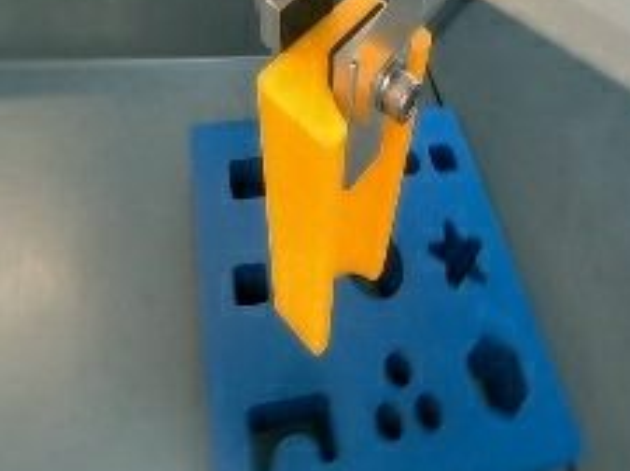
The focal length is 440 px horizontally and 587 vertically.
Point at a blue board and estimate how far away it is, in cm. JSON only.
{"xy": [435, 382], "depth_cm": 27.8}
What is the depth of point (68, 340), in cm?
30.8
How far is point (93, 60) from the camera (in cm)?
42.3
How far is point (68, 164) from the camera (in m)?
0.37
